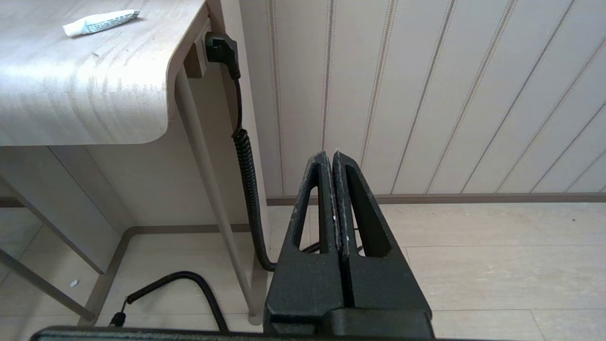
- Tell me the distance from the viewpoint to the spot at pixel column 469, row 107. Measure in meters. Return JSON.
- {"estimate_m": 0.810}
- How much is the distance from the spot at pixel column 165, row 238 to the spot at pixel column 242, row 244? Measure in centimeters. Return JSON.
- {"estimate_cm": 30.9}
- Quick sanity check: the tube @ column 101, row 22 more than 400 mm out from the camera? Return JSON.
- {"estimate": false}
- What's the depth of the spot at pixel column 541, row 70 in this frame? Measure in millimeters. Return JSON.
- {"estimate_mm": 726}
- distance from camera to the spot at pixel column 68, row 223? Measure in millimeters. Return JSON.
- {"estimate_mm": 882}
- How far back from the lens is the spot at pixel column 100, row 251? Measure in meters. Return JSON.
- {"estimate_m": 1.012}
